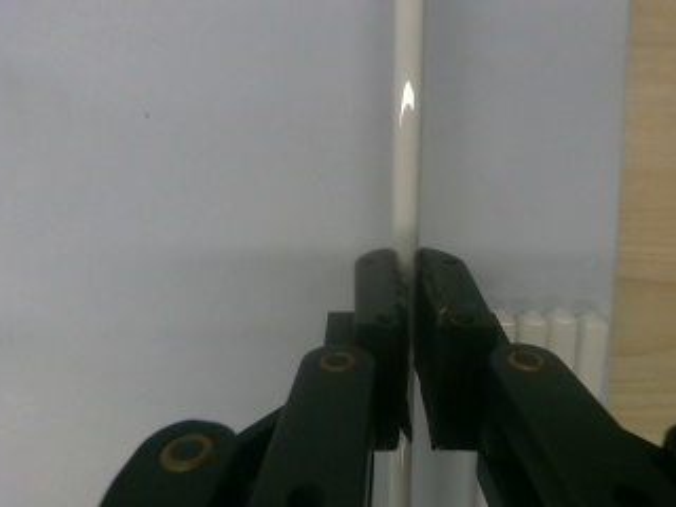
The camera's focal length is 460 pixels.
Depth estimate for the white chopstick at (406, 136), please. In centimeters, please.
It's roughly 9.9 cm from the lens.

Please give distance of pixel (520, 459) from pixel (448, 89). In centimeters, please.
Close to 9.7 cm.

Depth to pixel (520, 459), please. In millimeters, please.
The camera is 57 mm from pixel (520, 459).

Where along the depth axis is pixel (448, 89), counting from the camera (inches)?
Somewhere near 4.8 in.

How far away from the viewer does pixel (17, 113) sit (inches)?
About 5.3 in.

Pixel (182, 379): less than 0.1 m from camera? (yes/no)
No.

